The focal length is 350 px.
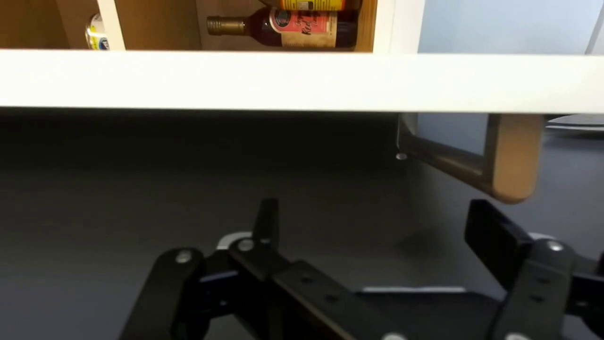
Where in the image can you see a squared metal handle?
[517, 155]

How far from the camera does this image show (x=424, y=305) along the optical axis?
0.295 feet

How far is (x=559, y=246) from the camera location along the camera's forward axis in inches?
4.46

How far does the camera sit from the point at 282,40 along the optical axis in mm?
571

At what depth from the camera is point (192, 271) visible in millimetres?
101

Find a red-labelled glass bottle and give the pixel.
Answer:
(302, 29)

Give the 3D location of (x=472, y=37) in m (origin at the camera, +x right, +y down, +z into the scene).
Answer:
(0.335, -0.267, 0.688)

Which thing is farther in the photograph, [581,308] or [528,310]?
[581,308]

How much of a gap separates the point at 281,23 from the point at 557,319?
55.1 cm

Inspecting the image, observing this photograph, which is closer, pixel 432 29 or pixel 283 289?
pixel 283 289

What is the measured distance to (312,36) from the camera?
56.3 cm

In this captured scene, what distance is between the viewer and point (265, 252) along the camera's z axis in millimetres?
112

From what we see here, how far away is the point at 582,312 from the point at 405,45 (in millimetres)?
336

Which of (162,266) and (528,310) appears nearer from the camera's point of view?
(528,310)

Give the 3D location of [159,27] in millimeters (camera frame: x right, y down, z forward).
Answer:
(-203, -204, 488)

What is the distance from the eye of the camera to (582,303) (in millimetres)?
113

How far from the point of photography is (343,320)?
2.93 inches

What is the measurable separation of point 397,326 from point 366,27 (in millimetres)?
460

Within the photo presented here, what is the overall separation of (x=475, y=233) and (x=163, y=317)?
0.128 meters
